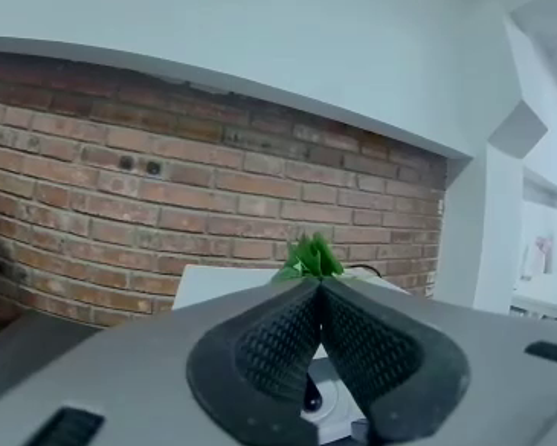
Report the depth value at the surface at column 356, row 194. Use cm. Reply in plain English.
The distance from the camera to the surface at column 356, row 194 is 70.6 cm.
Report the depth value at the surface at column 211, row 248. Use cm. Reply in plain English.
The distance from the camera to the surface at column 211, row 248 is 61.1 cm.
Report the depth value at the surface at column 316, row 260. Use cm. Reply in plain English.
The distance from the camera to the surface at column 316, row 260 is 35.3 cm.
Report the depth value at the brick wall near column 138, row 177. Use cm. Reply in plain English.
The distance from the camera to the brick wall near column 138, row 177 is 53.9 cm.
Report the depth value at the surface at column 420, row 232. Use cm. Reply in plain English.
The distance from the camera to the surface at column 420, row 232 is 81.0 cm.
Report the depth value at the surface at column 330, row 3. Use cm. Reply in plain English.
The distance from the camera to the surface at column 330, row 3 is 45.4 cm.
